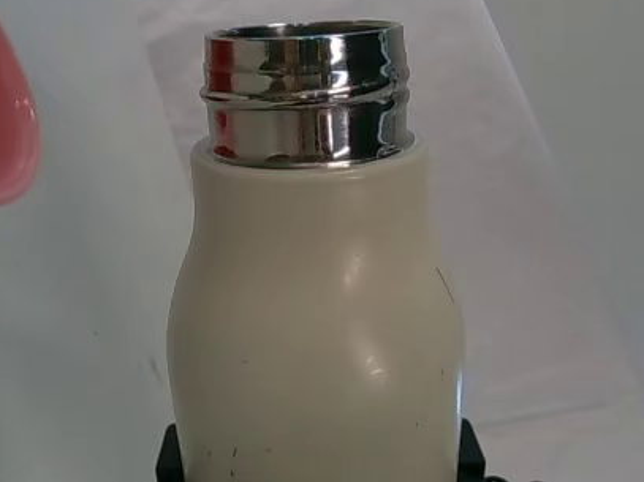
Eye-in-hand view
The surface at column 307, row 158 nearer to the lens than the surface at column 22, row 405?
Yes.
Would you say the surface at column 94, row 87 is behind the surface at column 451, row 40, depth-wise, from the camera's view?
No.
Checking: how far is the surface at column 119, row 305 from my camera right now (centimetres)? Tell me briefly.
34.0 cm, roughly.
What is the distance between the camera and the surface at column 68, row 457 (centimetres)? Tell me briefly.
It's about 25.1 cm away.
